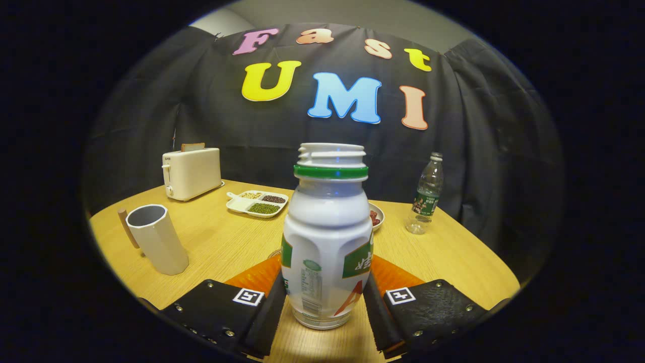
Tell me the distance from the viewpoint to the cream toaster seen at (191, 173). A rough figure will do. 0.38 m.
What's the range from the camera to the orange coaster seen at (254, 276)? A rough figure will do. 0.09 m.
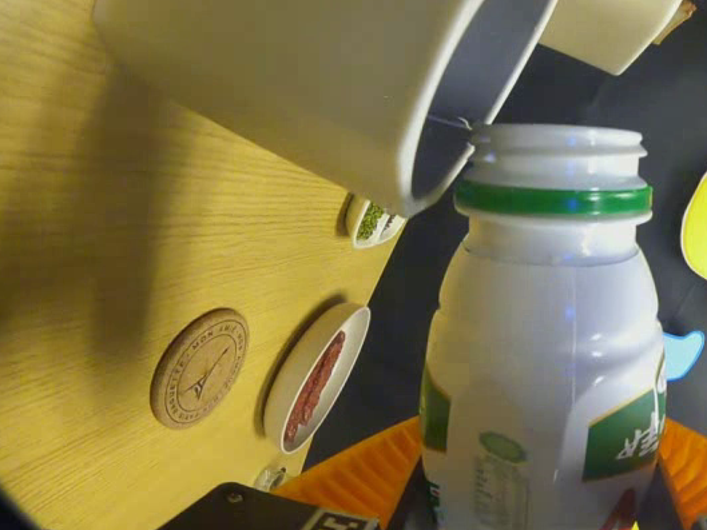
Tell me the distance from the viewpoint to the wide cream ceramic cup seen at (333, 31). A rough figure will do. 0.06 m.
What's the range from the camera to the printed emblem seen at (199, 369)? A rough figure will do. 0.26 m.
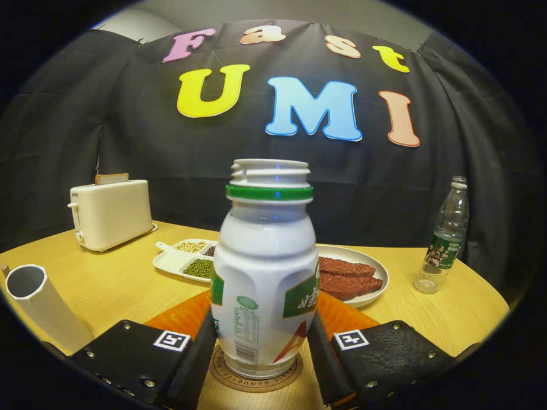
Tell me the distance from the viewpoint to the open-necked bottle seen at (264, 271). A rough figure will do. 0.07 m.
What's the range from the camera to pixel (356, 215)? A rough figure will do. 0.65 m.
